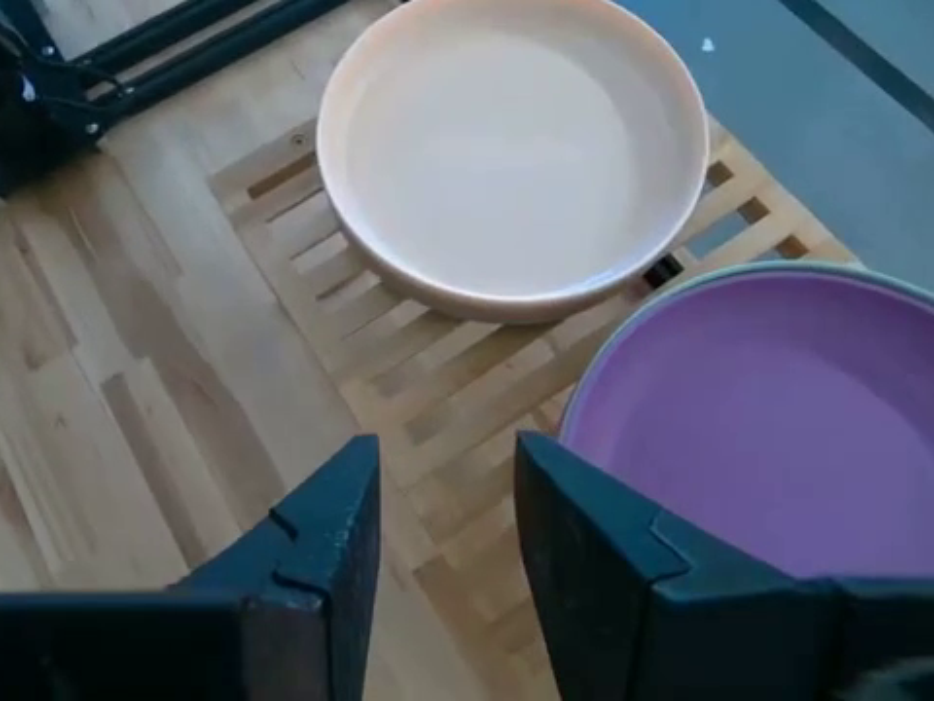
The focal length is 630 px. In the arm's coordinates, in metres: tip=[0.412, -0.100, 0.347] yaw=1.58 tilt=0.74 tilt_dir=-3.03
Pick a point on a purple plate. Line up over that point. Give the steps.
Purple plate: at (787, 405)
Spot straight below the gripper: (446, 547)
Offset right in the picture ≈ 0.143 m
Offset up in the picture ≈ 0.053 m
Picture right, in the arm's axes = (cos(yaw), sin(yaw)) = (cos(1.58), sin(1.58)) = (-0.009, 1.000)
Picture up, in the arm's axes = (-sin(yaw), cos(yaw)) = (-1.000, -0.009)
Move = offset right × picture right + offset up × picture up = 0.143 × (-0.009, 1.000) + 0.053 × (-1.000, -0.009) = (-0.054, 0.143) m
New position = tip + move = (0.412, -0.100) + (-0.054, 0.143) = (0.358, 0.043) m
Distance to move = √((-0.054)² + 0.143²) = 0.153 m
Already lined up (within 0.02 m)? 0.153 ≥ 0.02, so no
